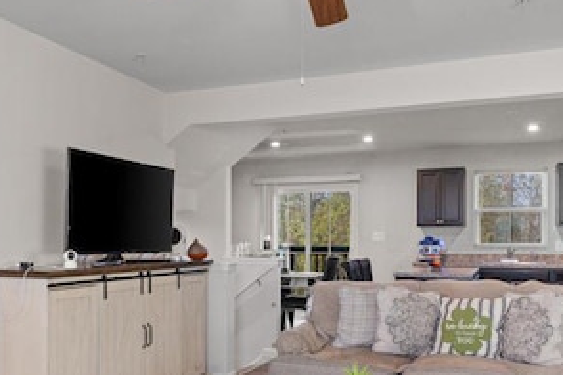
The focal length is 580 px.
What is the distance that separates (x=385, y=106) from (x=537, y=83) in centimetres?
101

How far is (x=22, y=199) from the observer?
349cm

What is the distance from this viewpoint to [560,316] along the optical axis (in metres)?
3.35

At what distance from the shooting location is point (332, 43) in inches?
148

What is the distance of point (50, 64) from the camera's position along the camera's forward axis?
12.4 feet

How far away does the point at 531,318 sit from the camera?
3.39 m

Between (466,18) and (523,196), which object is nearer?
(466,18)

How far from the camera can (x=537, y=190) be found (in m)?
7.41

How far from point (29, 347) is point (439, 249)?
5.67 m

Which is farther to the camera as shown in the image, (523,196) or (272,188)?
(272,188)

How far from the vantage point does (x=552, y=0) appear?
123 inches

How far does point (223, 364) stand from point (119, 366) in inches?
52.4

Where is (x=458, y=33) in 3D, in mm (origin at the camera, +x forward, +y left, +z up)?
(3597, -1059, 912)

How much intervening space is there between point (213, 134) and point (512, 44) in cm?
257

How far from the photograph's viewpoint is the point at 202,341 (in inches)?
182

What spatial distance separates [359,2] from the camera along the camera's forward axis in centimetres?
313

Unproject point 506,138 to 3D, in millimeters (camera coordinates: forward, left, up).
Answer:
(7093, -2686, 563)

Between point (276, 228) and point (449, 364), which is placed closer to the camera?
point (449, 364)

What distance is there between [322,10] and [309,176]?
6253 mm

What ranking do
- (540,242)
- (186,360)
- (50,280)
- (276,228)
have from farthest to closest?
(276,228), (540,242), (186,360), (50,280)

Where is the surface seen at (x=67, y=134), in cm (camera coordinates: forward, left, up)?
(389, 142, 34)

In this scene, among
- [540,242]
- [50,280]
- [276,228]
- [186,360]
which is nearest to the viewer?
[50,280]

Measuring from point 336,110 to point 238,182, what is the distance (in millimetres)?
4648
